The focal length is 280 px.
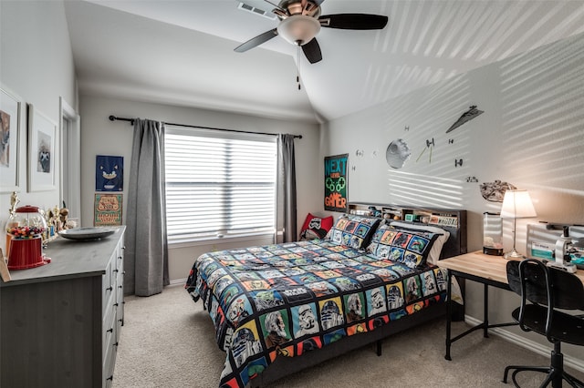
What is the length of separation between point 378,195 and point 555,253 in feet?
6.53

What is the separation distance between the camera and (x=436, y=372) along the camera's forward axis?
2078 mm

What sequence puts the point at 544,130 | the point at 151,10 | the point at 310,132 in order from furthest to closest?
the point at 310,132 → the point at 151,10 → the point at 544,130

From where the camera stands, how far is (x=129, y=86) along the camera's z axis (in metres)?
3.49

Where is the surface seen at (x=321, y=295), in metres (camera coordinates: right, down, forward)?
(0.22, 0.76, 2.08)

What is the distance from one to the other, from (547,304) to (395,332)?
1.10 meters

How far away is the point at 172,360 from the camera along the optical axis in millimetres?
2238

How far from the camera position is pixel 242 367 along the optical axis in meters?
1.69

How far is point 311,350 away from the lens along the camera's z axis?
197cm

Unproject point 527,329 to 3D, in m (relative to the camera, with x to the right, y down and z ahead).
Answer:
(1.54, 0.88, 1.81)

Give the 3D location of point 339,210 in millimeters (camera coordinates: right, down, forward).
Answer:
(789, 278, 4570)

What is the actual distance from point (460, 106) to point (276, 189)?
9.16ft

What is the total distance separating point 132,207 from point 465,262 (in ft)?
12.2

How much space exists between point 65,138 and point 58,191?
979 millimetres

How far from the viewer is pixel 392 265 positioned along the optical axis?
2703 millimetres

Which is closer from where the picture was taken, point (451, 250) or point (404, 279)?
point (404, 279)

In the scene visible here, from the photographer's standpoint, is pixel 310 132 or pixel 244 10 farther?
pixel 310 132

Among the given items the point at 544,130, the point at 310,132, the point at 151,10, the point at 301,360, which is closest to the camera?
the point at 301,360

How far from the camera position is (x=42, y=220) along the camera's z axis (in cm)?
158

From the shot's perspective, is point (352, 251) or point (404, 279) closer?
point (404, 279)

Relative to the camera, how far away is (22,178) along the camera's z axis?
5.45 feet

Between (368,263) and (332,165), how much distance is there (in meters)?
2.29

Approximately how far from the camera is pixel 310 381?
6.56 ft
